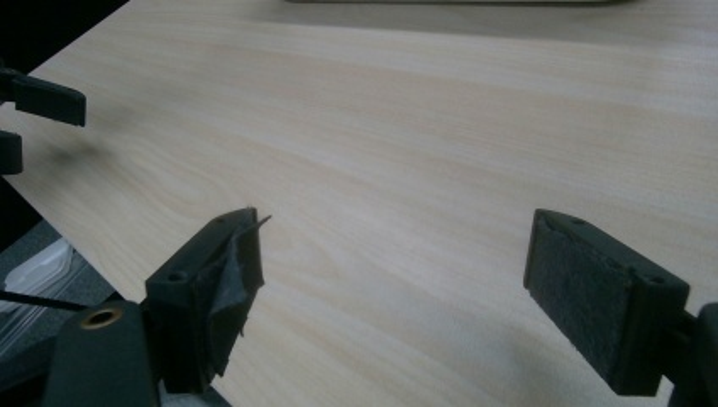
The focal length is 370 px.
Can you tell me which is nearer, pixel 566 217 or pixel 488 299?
pixel 566 217

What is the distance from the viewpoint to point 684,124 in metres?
0.152

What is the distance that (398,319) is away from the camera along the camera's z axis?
143 millimetres

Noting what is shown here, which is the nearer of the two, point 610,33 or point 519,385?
point 519,385

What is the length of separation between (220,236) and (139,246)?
158 mm

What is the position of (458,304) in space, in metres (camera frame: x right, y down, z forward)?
(0.038, 0.038, 0.140)

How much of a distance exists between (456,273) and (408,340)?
0.104ft

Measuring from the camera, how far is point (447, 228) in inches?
6.22

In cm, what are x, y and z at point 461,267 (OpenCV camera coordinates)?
(4.1, 2.6, 14.7)

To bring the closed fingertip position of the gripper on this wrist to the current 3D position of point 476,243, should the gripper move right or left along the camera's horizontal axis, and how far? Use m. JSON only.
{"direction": "right", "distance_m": 0.040}

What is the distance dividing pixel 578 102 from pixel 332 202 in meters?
0.127

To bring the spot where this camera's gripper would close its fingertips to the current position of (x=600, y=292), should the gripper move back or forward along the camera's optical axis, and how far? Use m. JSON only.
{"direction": "back", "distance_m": 0.042}

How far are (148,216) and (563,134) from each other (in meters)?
0.227

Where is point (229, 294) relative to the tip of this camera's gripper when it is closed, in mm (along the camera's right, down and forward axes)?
(-35, 12, -37)

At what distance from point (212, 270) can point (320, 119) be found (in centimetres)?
16.2

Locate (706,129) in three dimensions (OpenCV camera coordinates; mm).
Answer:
(141, -30, 148)

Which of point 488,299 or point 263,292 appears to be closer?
point 488,299

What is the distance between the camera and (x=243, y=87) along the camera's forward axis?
0.262m

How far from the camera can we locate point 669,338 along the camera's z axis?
0.206 ft

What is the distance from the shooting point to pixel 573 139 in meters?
0.163

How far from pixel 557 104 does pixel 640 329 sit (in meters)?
0.140

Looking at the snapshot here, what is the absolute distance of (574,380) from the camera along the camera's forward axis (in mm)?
117

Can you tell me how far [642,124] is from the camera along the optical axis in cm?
15.8

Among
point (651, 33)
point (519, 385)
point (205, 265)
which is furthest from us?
point (651, 33)

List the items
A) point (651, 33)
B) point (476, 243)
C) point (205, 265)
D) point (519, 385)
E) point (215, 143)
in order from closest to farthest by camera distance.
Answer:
point (205, 265) → point (519, 385) → point (476, 243) → point (651, 33) → point (215, 143)

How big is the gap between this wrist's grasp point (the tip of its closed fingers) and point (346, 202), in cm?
7.1

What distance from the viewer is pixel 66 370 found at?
0.051 m
